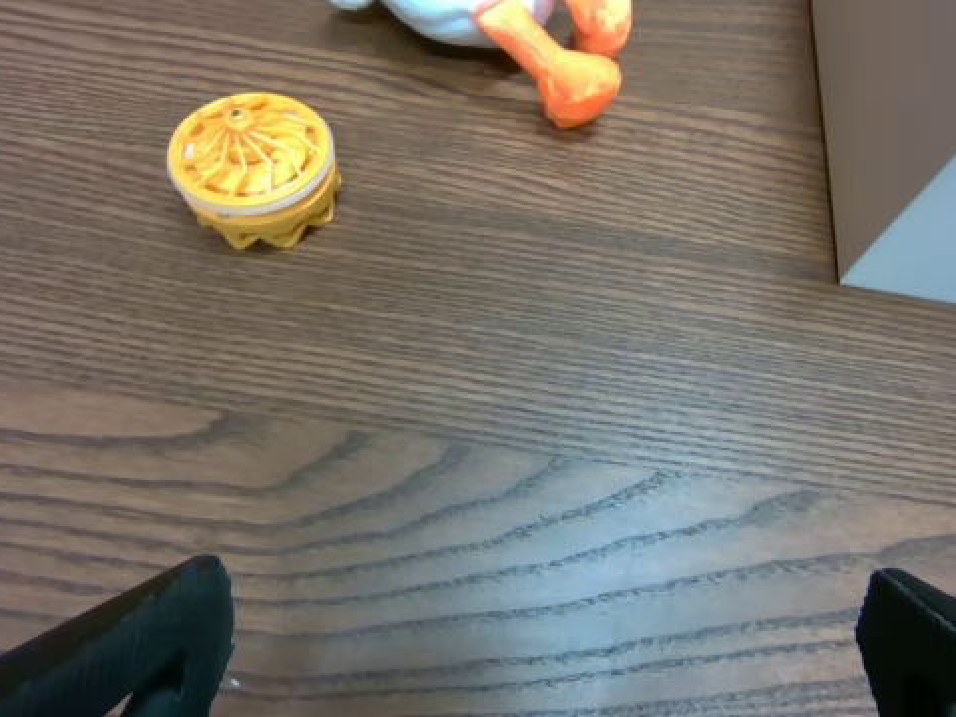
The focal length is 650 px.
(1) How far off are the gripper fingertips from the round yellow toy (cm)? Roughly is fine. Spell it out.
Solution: seventeen centimetres
